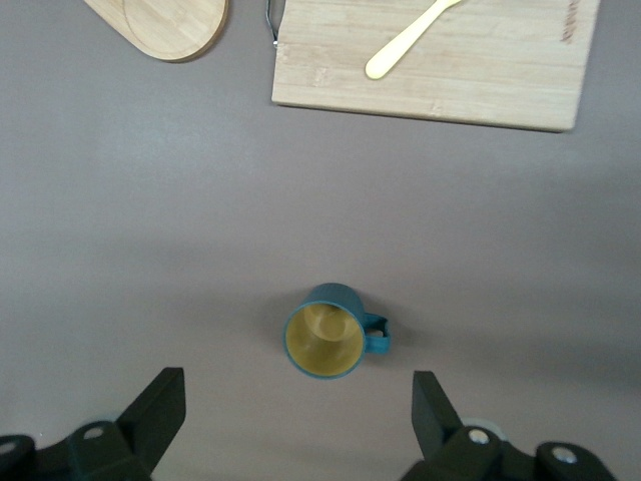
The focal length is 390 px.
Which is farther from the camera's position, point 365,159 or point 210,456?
point 210,456

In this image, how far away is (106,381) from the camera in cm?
53.5

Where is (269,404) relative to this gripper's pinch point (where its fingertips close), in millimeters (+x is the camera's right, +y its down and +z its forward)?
(-60, 146, 343)

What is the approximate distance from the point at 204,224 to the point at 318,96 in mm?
209

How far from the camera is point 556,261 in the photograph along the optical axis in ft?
1.45

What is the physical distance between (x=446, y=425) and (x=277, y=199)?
387 mm

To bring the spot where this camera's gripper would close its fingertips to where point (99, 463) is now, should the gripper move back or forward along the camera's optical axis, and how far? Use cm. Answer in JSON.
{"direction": "back", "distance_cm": 7.5}

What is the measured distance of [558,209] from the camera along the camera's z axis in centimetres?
43.5

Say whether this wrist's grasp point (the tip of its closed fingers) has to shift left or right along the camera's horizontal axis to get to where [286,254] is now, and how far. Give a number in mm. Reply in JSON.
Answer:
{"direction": "left", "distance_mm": 35}

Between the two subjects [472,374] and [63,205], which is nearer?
[472,374]

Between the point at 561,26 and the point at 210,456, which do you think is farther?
the point at 210,456

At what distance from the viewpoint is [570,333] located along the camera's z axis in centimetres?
44.8

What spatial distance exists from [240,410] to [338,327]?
181 mm

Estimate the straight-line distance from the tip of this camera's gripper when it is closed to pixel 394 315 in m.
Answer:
0.32

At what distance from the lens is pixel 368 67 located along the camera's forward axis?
1.384 feet

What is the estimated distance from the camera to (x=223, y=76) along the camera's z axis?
0.47 meters

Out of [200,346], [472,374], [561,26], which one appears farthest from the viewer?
[200,346]

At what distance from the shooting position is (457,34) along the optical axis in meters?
0.41

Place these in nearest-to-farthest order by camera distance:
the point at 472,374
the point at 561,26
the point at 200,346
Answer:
the point at 561,26
the point at 472,374
the point at 200,346

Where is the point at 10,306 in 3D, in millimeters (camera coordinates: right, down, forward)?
(-440, 86, 541)

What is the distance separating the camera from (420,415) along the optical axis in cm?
13.8

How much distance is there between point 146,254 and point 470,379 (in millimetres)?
437

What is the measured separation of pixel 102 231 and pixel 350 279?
0.33 meters

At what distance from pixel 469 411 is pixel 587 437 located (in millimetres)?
138

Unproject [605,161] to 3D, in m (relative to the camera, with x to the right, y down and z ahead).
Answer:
(0.310, -0.091, 0.423)

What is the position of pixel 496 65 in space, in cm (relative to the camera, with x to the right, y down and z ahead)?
(18.4, -19.1, 41.0)

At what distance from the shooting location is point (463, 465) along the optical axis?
91 millimetres
